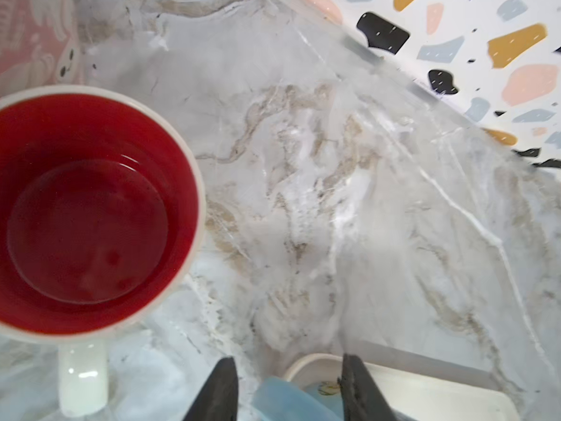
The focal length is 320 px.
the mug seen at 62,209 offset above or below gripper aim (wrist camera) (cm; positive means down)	-0.3
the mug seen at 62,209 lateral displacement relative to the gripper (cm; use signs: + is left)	12.4
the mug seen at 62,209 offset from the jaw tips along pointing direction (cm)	8.7
